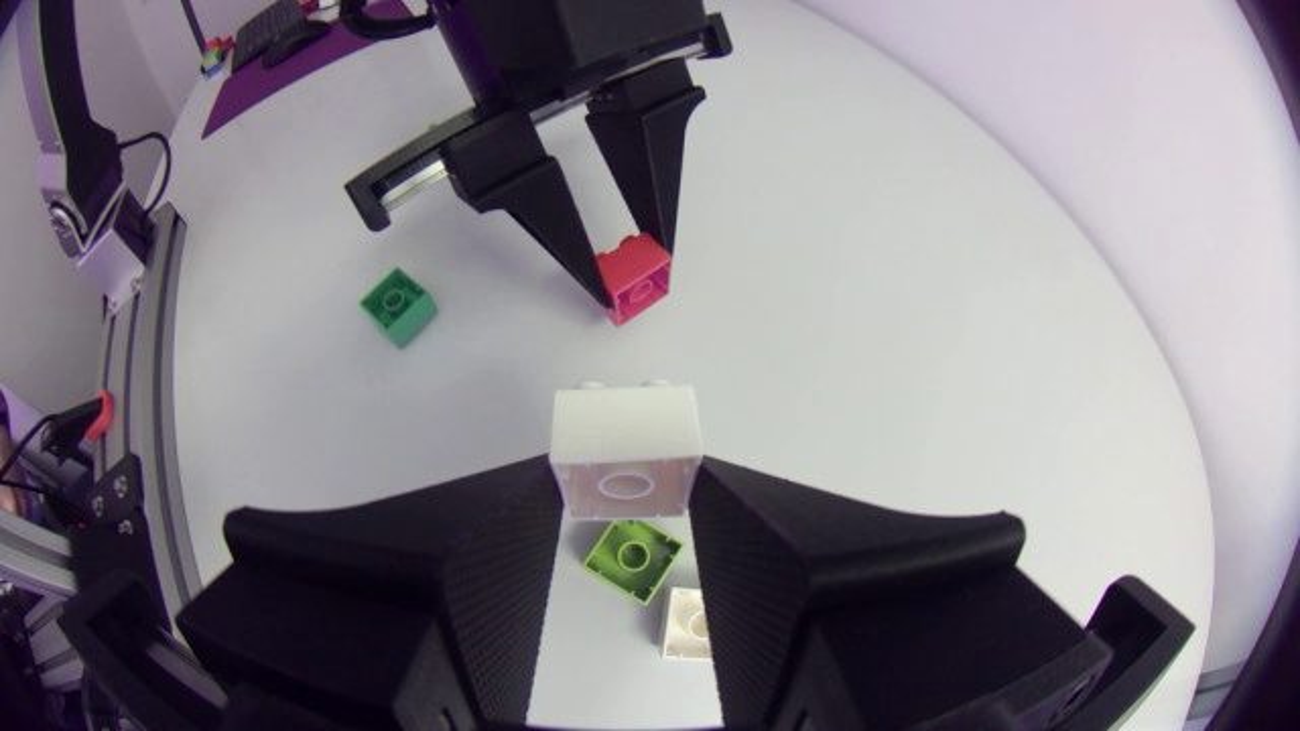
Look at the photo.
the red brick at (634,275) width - 32 millimetres.
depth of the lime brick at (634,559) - 179 millimetres.
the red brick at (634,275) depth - 195 millimetres.
